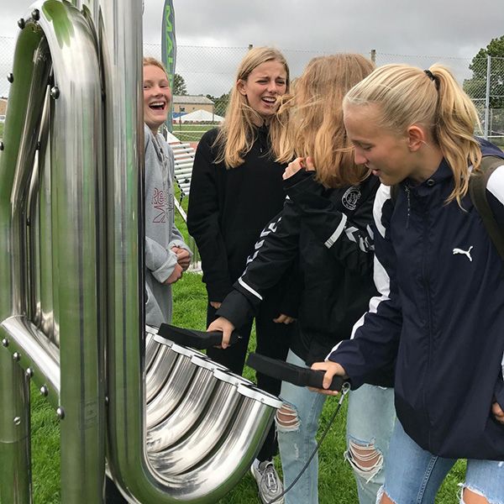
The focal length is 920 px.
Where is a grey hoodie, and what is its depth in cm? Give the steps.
Pixel: (160, 228)
Edge pixels: (158, 133), (160, 324)
Span in the image = √((160 − 158)² + (324 − 133)²) = 191 px
Actual span ≈ 59.1 cm
Depth = focal length × actual span / span in the image = 920 × 59.1 / 191 = 284.7 cm
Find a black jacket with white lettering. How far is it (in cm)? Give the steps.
Pixel: (318, 258)
Edge pixels: (293, 350), (337, 189)
Span in the image = √((337 − 293)² + (350 − 189)²) = 167 px
Actual span ≈ 46.0 cm
Depth = focal length × actual span / span in the image = 920 × 46.0 / 167 = 253.4 cm
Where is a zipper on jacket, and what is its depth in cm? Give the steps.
Pixel: (430, 322)
Edge pixels: (407, 191), (430, 448)
Span in the image = √((430 − 407)² + (448 − 191)²) = 258 px
Actual span ≈ 59.5 cm
Depth = focal length × actual span / span in the image = 920 × 59.5 / 258 = 212.2 cm
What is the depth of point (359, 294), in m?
2.535
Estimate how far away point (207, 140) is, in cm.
301.7
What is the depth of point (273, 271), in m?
2.667
